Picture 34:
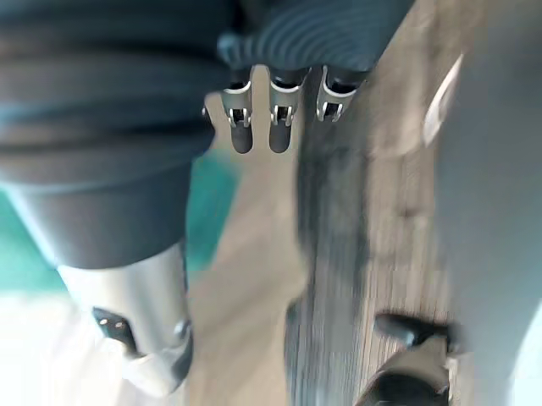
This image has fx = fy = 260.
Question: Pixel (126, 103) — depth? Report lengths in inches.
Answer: 1.7 inches.

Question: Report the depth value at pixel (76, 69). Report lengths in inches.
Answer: 1.5 inches.

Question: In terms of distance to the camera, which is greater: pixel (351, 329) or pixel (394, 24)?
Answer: Pixel (351, 329).

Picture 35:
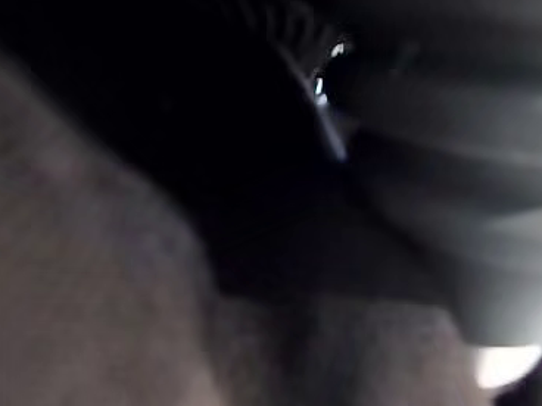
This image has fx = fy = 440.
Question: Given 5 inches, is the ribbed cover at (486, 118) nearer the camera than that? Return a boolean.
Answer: True

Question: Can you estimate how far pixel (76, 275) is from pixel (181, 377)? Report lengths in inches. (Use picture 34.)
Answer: 1.8 inches.

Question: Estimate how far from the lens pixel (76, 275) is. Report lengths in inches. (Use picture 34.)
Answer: 2.3 inches.

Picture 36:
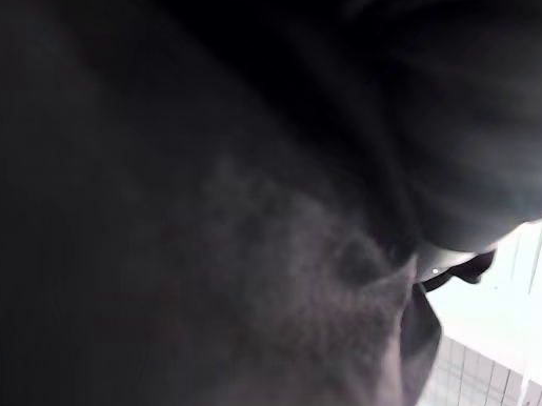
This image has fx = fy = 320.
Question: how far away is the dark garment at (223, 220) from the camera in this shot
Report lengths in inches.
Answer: 2.0 inches.

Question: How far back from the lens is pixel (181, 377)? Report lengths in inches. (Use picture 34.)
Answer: 3.2 inches.

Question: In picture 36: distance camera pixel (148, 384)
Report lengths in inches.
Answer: 1.7 inches.

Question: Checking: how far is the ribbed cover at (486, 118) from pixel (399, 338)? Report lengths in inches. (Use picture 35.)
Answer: 1.2 inches.

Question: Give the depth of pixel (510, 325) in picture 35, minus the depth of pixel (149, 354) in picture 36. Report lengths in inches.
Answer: 0.9 inches.

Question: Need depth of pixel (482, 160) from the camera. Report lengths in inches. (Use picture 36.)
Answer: 2.0 inches.

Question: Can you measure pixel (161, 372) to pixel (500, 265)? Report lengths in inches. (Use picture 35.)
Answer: 1.8 inches.

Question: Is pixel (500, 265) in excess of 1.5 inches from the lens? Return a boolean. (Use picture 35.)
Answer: True

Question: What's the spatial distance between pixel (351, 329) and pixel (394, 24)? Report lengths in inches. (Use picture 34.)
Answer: 29.5 inches.

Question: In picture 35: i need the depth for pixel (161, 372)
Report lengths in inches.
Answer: 1.9 inches.

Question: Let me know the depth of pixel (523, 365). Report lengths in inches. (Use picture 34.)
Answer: 6.0 inches.

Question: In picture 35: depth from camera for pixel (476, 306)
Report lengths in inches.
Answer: 2.6 inches.

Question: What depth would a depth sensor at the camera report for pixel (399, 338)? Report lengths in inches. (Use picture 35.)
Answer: 2.3 inches.

